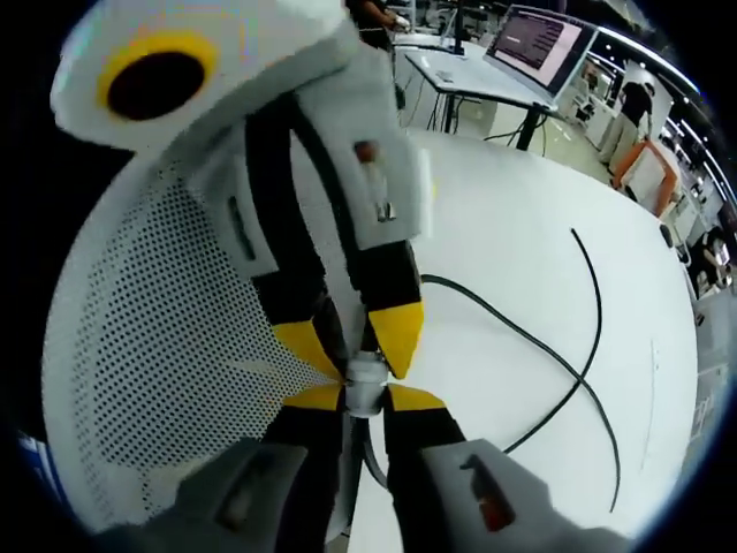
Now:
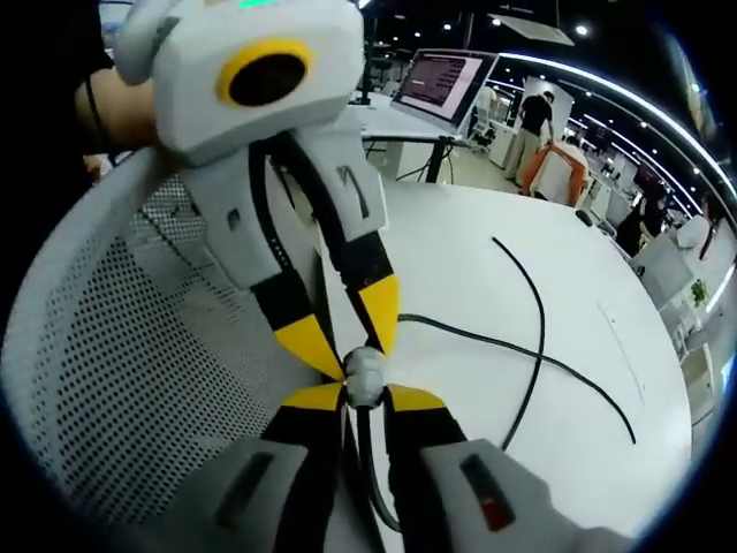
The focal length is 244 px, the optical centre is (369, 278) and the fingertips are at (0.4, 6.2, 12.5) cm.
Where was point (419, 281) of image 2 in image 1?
[485, 256]
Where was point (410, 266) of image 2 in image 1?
[479, 238]
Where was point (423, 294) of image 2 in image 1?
[484, 273]
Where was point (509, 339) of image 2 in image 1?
[559, 349]
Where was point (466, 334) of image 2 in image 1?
[518, 331]
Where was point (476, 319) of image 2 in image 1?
[532, 317]
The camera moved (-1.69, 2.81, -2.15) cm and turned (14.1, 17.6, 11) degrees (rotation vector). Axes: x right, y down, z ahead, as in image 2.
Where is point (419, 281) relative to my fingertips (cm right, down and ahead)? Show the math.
Match in image 1: (485, 256)
Lens distortion: too large to triangulate
Depth ≈ 33.9 cm
Right of the camera ≈ 7.1 cm
Down from the camera ≈ 0.4 cm
Offset = (right, down, depth) - fingertips = (7.1, 0.4, 33.9) - (0.4, 6.2, 12.5) = (6.7, -5.8, 21.4) cm
Between the fingers? no
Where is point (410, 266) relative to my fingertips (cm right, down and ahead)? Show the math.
Match in image 1: (479, 238)
Lens distortion: too large to triangulate
Depth ≈ 35.7 cm
Right of the camera = (x - centre x) × depth / focal length = (410 - 369) × 35.7 / 244 = 6.0 cm
Down from the camera = (y - centre y) × depth / focal length = (266 - 278) × 35.7 / 244 = -1.8 cm
Offset = (right, down, depth) - fingertips = (6.0, -1.8, 35.7) - (0.4, 6.2, 12.5) = (5.6, -8.0, 23.2) cm
Between the fingers? no
